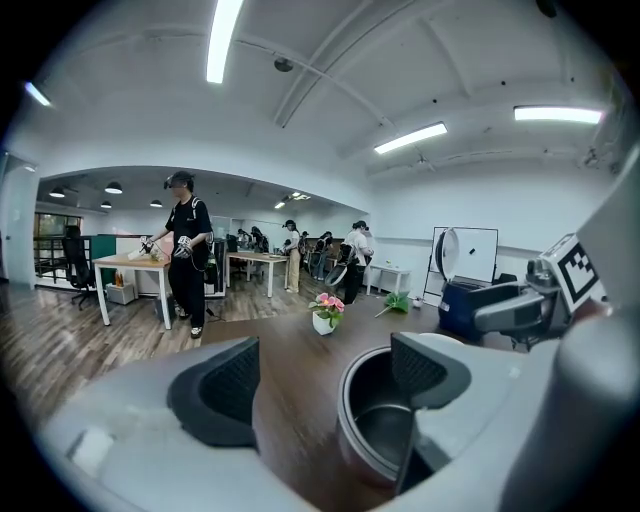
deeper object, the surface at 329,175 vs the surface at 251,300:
surface at 329,175
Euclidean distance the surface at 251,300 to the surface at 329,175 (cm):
298
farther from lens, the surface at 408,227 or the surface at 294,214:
surface at 294,214
